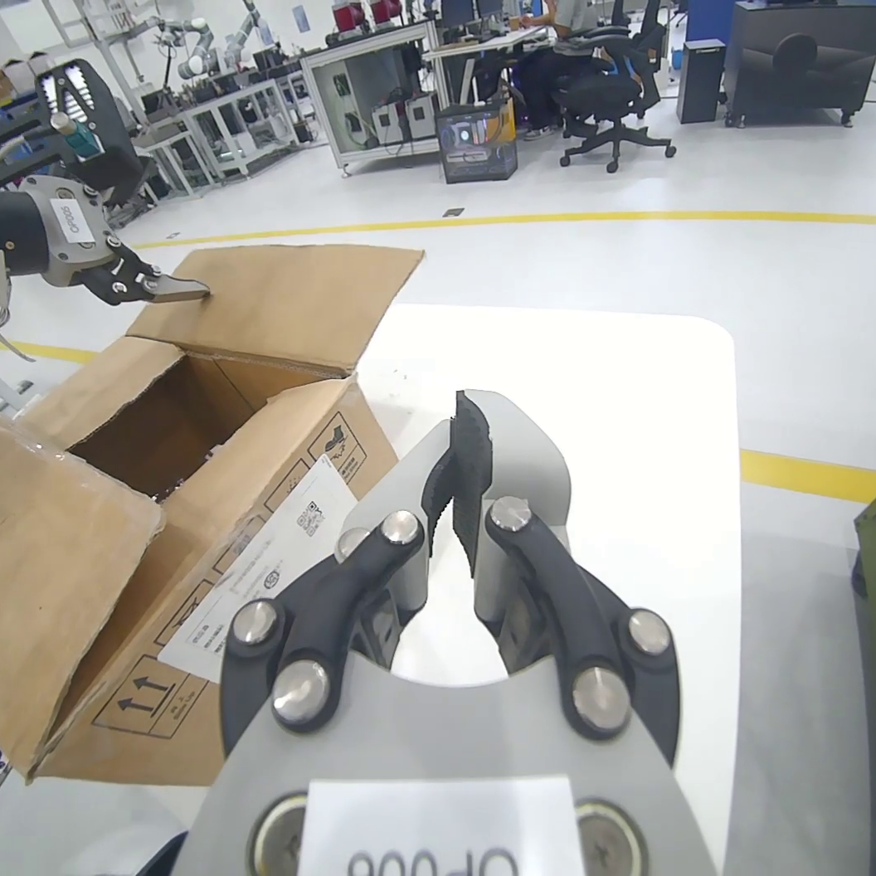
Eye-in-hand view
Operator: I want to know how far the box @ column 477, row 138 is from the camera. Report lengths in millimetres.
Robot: 2530
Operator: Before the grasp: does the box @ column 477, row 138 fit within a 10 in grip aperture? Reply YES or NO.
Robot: NO
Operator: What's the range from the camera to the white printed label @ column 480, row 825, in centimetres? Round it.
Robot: 4
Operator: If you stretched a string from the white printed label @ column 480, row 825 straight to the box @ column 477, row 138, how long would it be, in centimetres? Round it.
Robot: 313
